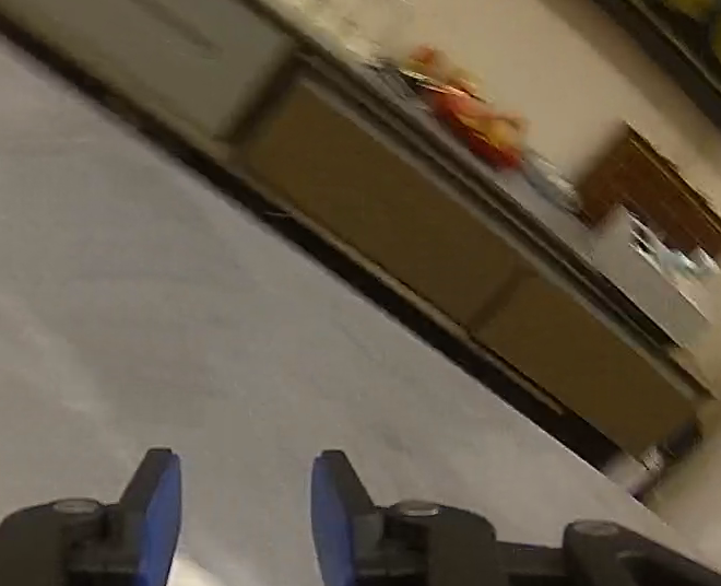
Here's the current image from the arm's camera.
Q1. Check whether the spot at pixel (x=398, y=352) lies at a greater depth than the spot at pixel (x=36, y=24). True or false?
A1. false

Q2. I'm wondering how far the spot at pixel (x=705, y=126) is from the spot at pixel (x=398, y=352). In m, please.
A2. The straight-line distance between the spot at pixel (x=398, y=352) and the spot at pixel (x=705, y=126) is 1.5 meters.

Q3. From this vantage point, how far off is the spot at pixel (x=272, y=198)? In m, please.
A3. The z-distance from the camera to the spot at pixel (x=272, y=198) is 1.4 meters.

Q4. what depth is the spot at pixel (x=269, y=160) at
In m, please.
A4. Looking through the camera, the spot at pixel (x=269, y=160) is about 1.4 meters away.

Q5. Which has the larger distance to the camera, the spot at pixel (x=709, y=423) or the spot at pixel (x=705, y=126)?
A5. Between the spot at pixel (x=709, y=423) and the spot at pixel (x=705, y=126), the object deeper in the scene is the spot at pixel (x=709, y=423).

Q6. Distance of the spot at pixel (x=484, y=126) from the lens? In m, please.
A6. The estimated depth of the spot at pixel (x=484, y=126) from the camera is 1.5 meters.

